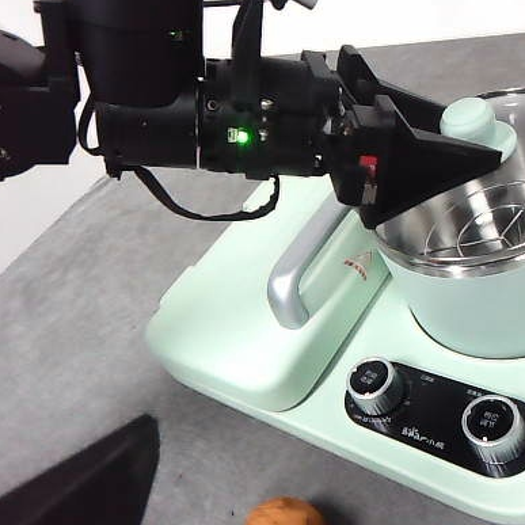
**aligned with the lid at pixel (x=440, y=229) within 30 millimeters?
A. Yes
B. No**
B.

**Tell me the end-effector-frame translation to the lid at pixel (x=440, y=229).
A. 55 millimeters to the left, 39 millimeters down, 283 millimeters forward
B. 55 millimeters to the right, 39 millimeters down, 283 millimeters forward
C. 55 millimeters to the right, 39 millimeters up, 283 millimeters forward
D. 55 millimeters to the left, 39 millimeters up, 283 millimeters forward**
B.

